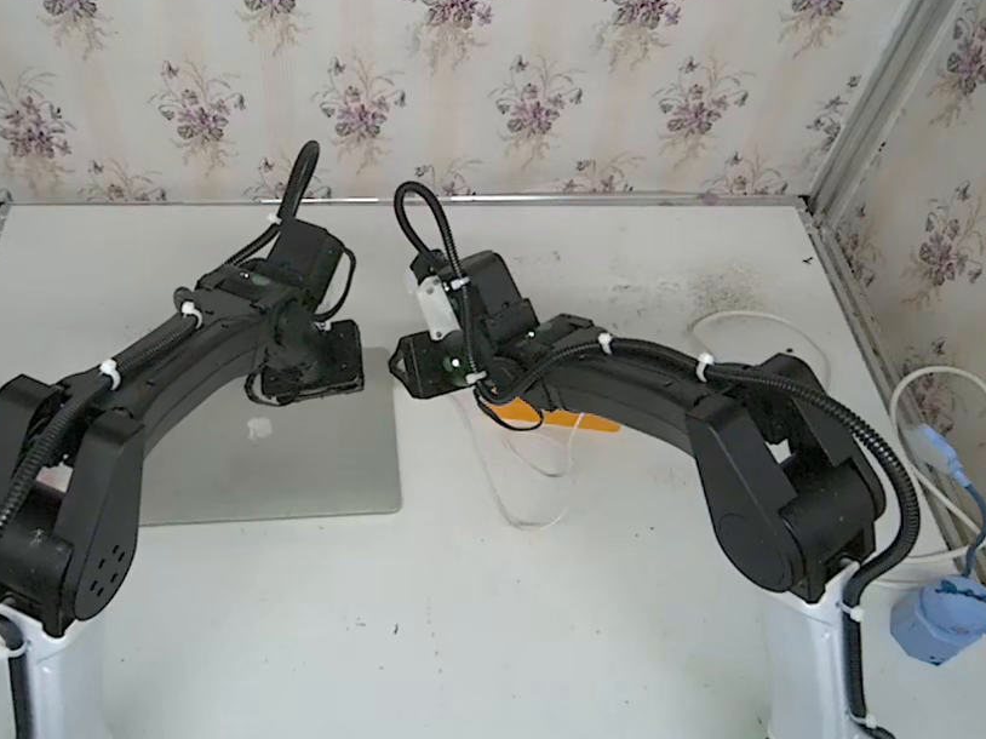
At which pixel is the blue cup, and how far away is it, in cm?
(934, 622), 80.3 cm
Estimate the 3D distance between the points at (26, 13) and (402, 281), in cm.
54.5
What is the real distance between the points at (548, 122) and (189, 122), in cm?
47.6
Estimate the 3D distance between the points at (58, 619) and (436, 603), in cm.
44.1
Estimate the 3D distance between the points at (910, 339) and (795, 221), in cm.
21.5
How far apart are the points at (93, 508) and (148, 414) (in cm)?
7.1
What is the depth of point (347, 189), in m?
1.227
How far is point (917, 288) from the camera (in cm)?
108.0
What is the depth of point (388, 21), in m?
1.069
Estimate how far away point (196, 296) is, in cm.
67.4
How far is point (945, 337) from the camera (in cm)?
103.9
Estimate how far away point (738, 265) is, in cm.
115.1
